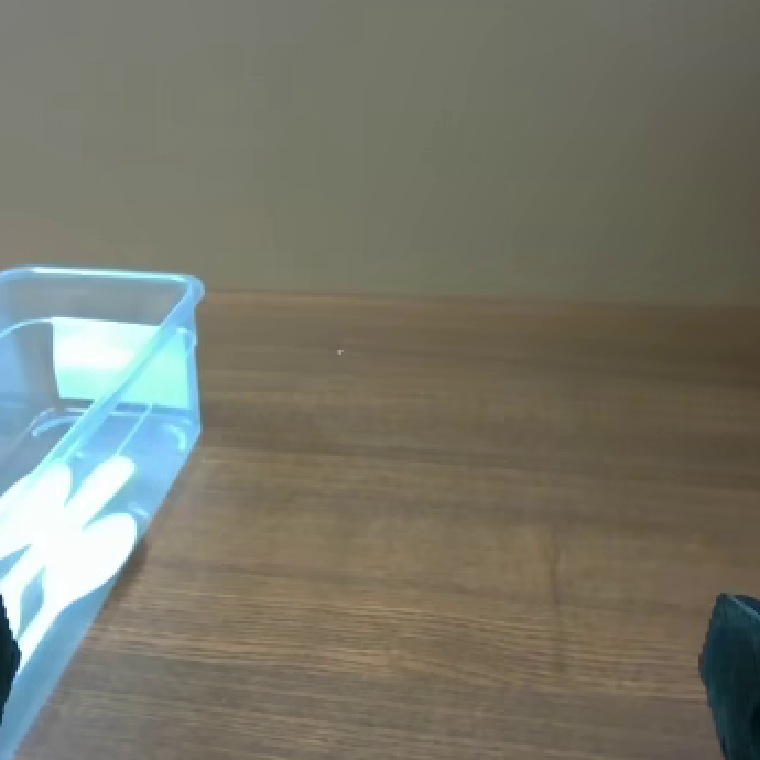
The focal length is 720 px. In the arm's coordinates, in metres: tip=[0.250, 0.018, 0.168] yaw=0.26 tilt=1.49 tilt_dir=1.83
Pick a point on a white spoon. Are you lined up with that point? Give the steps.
White spoon: pixel (95, 549)
Spot straight below the gripper: below the image
Gap right in the image ≈ -0.130 m
Gap up in the image ≈ 0.194 m
Image right, in the arm's axes = (cos(yaw), sin(yaw)) = (cos(0.26), sin(0.26)) = (0.966, 0.257)
Image up, in the arm's axes = (-sin(yaw), cos(yaw)) = (-0.257, 0.966)
Move = gap right × image right + gap up × image up = -0.130 × (0.966, 0.257) + 0.194 × (-0.257, 0.966) = (-0.175, 0.154) m
Goal = tip + move = (0.250, 0.018) + (-0.175, 0.154) = (0.075, 0.172) m
Distance to move = √((-0.175)² + 0.154²) = 0.233 m
Lined up (within 0.02 m)? 0.233 ≥ 0.02, so no
